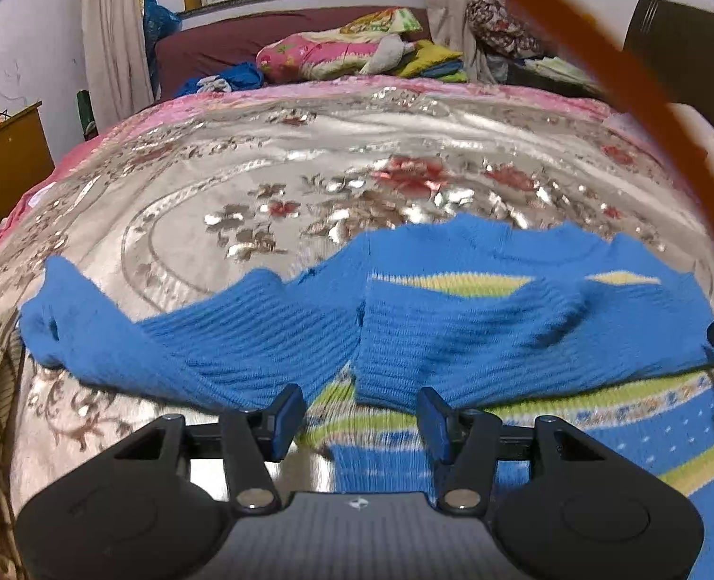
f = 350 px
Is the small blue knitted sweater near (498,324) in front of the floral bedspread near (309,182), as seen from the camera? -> Yep
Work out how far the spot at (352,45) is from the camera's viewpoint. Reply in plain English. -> The estimated depth of the spot at (352,45) from the camera is 129.4 cm.
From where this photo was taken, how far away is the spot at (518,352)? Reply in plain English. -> Looking through the camera, the spot at (518,352) is about 16.1 cm away.
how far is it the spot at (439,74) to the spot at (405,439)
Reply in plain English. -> As the crow flies, the spot at (439,74) to the spot at (405,439) is 172.3 cm.
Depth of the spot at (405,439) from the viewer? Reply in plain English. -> Measured from the camera, the spot at (405,439) is 14.9 cm away.
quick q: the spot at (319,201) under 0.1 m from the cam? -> Nope
